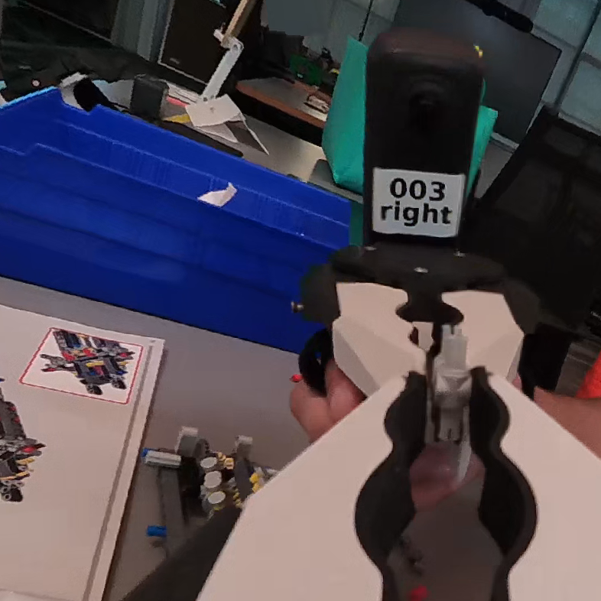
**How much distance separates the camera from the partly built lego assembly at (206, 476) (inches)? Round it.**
12 inches or so.

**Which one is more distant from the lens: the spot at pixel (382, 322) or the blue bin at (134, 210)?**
It's the blue bin at (134, 210).

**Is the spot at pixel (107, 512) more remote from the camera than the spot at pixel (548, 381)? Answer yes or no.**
No.

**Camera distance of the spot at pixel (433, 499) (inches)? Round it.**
10 inches from the camera.

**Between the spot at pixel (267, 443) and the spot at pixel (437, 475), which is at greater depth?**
The spot at pixel (267, 443) is further.

